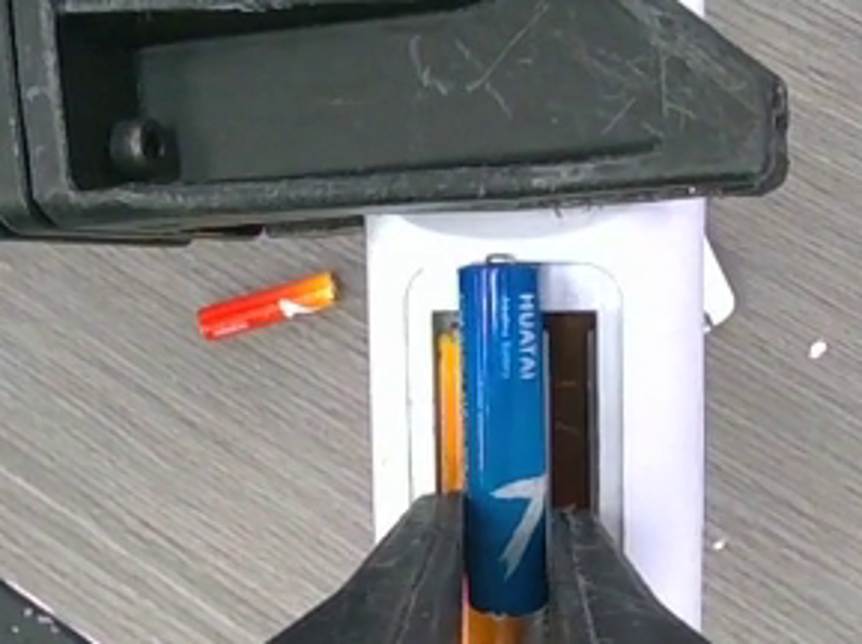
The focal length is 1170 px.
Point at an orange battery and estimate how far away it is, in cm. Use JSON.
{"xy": [311, 296], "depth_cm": 34.1}
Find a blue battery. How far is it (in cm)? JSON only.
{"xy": [502, 311], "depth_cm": 14.0}
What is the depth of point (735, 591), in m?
0.33
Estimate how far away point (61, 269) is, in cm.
36.2
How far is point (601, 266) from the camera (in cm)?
14.3
